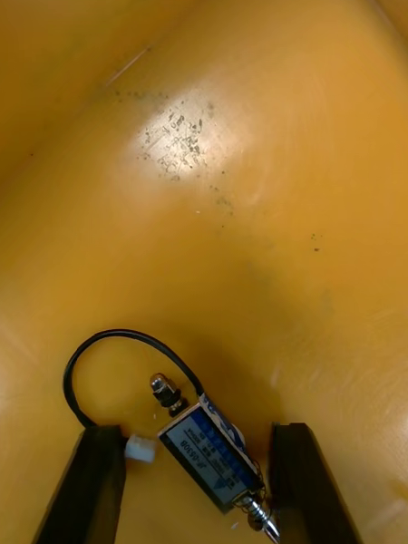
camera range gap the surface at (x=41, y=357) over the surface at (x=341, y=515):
3 cm.
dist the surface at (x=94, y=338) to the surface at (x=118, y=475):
4 cm.
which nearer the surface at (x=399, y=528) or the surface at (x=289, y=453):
The surface at (x=289, y=453).
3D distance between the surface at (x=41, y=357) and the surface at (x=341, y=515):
8 cm.
